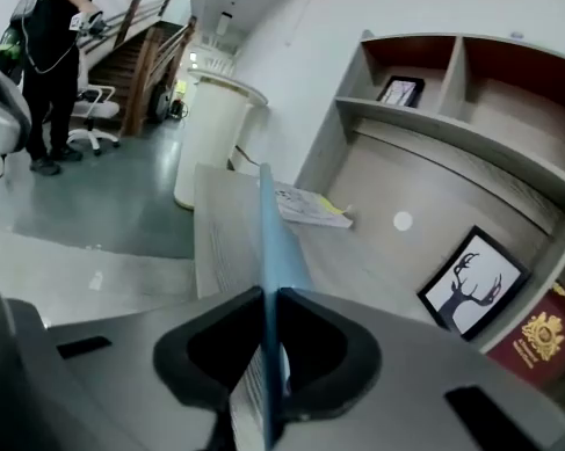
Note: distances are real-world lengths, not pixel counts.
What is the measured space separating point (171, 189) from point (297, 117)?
953 millimetres

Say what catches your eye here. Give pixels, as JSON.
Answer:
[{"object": "blue book", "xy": [270, 241]}, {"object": "person", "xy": [59, 28]}]

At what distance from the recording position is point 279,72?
1.065 m

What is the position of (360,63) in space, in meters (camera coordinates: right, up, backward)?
(0.252, 0.496, -0.387)

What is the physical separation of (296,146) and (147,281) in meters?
0.964

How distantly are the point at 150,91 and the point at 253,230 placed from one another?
10.826ft

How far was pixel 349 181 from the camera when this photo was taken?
555mm

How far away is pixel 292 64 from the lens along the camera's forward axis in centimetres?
90.9

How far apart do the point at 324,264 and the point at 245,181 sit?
333 millimetres

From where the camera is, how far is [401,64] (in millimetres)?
349

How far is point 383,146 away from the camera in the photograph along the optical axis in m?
0.449

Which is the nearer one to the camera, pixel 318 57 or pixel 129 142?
pixel 318 57

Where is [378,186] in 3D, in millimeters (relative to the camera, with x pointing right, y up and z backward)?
(282, 110, -468)

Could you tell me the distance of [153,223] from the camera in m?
0.769

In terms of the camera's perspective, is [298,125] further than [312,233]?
Yes

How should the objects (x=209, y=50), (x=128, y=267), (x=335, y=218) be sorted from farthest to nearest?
(x=209, y=50)
(x=128, y=267)
(x=335, y=218)

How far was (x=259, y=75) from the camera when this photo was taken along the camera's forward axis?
1.435 metres

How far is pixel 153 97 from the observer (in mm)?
2115
